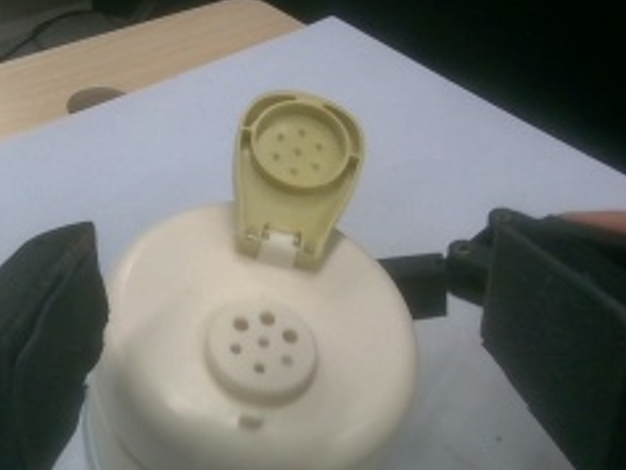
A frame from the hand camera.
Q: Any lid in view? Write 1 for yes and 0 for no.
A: 1
